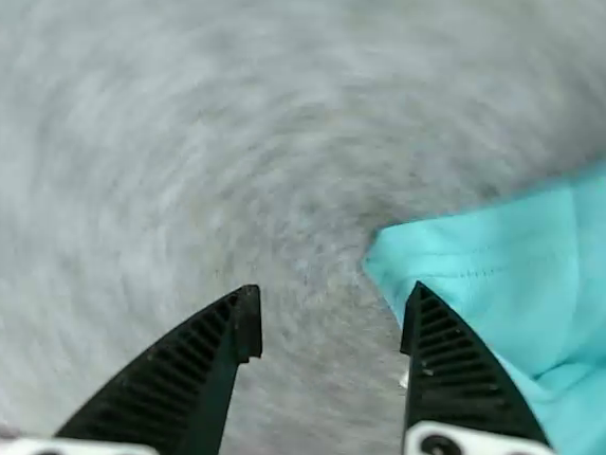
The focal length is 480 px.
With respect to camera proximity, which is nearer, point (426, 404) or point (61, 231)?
point (426, 404)

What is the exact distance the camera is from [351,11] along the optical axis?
12.0 cm

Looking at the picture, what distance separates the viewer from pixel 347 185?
0.490 feet

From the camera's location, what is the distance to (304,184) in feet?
0.491

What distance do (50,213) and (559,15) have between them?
0.526ft

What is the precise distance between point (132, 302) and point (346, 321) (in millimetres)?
82

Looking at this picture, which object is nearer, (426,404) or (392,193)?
(426,404)

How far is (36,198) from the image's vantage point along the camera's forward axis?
156mm

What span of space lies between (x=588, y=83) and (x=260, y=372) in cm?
15.5

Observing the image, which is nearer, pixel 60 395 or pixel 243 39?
pixel 243 39

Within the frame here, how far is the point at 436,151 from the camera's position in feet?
0.465

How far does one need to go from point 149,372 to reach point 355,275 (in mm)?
91

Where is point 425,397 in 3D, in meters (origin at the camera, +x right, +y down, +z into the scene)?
(0.022, 0.031, 0.089)

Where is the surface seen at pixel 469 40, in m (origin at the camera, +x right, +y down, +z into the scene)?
(0.042, -0.047, 0.124)

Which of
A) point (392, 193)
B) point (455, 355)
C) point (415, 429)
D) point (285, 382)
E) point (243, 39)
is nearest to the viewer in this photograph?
point (415, 429)

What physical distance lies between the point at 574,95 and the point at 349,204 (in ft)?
0.221

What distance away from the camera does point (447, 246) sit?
0.150 m

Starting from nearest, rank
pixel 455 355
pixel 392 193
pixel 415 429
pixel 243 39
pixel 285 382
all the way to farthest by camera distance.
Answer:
pixel 415 429
pixel 455 355
pixel 243 39
pixel 392 193
pixel 285 382

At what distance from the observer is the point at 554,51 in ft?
0.413

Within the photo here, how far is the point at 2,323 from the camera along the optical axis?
0.631 ft

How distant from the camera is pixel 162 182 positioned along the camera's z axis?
15.1 cm

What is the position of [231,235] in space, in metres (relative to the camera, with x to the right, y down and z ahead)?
(-0.024, 0.003, 0.162)
